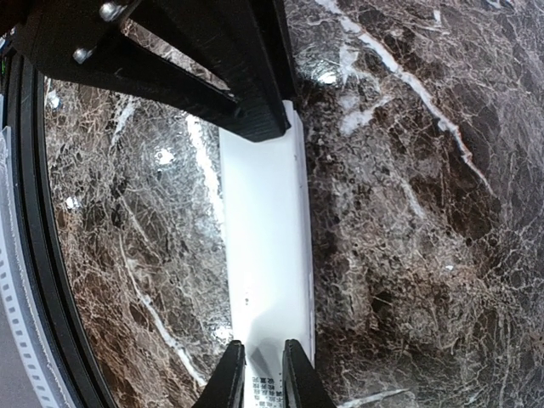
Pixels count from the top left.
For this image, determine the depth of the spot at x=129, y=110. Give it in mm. 149 mm
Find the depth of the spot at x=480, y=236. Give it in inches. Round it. 4 in
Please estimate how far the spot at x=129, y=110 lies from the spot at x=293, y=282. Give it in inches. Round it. 5 in
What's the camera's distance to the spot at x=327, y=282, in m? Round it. 0.12 m
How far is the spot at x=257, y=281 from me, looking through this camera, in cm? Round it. 10 cm
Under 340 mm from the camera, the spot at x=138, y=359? Yep
